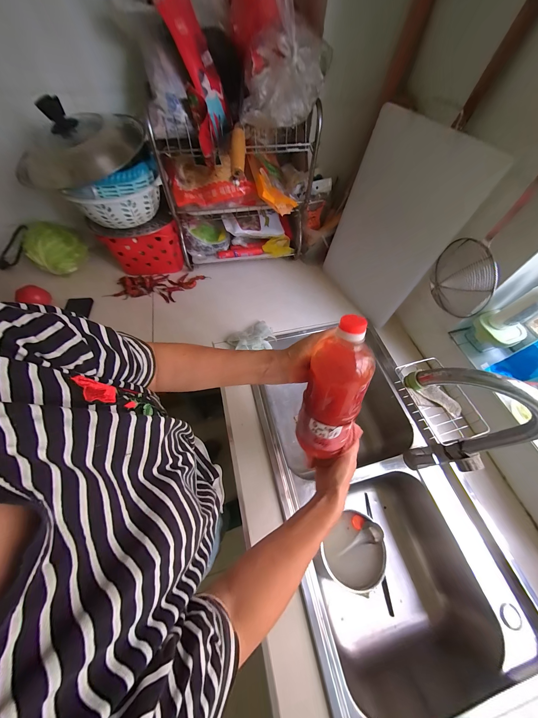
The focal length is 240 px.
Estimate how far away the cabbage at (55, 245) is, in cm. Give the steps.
Endpoints: (22, 249), (87, 249)
True span ≈ 21.9 cm
Apparent span = 87 - 22 = 65 px
Distance from the camera = focal length · true span / apparent span = 240 · 21.9 / 65 = 80.9 cm
